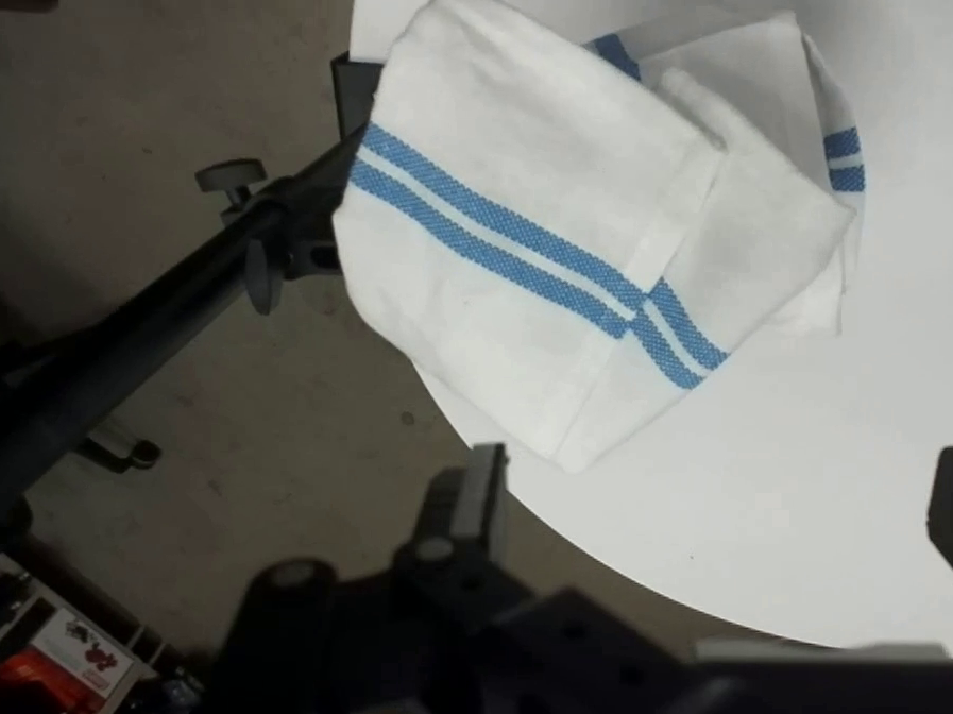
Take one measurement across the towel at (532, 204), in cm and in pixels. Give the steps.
True size ≈ 15.7 cm
Opposite edges: (378, 89), (730, 351)
Size in pixels = √((730 − 378)² + (351 − 89)²) = 439 px
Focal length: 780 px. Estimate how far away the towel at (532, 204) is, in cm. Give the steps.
Depth = focal length × true size ÷ size in pixels = 780 × 15.7 ÷ 439 = 27.9 cm
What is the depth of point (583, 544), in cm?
76.4
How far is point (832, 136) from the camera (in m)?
0.289
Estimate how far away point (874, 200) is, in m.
0.516
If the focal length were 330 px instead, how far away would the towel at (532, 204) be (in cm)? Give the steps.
Depth = focal length × true size ÷ size in pixels = 330 × 15.7 ÷ 439 = 11.8 cm
